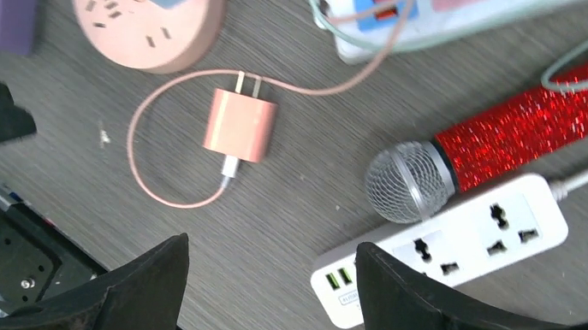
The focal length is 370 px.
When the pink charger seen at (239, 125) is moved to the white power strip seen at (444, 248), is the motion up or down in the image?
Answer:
Down
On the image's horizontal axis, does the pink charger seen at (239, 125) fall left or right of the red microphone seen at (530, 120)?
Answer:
Left
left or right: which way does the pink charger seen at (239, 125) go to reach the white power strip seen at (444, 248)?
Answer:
Right
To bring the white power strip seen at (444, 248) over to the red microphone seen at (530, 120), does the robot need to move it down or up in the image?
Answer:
Up
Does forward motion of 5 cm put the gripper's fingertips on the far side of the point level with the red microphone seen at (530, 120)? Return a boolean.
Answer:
False
